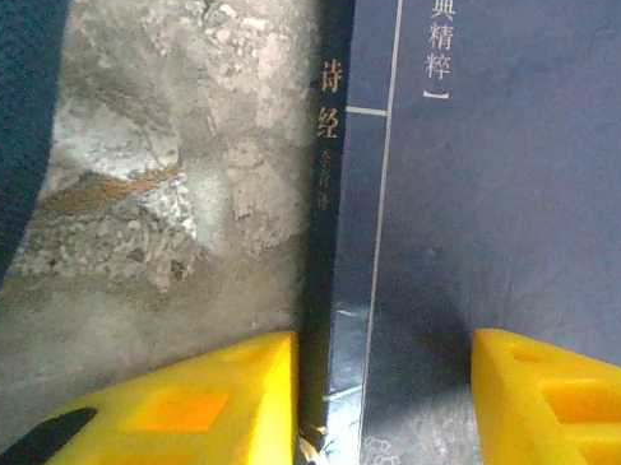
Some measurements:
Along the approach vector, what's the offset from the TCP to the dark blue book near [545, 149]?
0.022 m
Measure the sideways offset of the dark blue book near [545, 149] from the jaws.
0.031 m to the right
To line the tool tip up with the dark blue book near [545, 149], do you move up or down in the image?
Up
